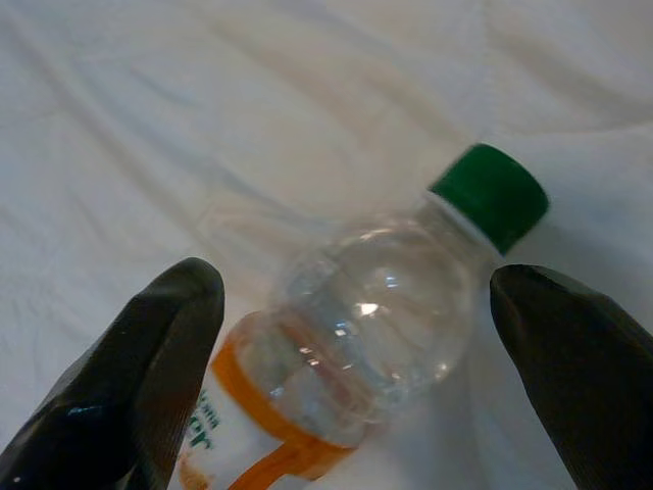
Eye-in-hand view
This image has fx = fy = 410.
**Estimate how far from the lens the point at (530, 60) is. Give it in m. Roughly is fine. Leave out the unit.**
0.13

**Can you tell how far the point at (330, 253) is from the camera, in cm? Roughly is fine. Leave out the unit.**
15

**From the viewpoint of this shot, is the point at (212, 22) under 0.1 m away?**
no

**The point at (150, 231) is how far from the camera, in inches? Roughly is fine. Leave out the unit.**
8

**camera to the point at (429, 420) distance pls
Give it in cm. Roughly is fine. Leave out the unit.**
13

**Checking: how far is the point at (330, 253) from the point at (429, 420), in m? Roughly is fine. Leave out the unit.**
0.06

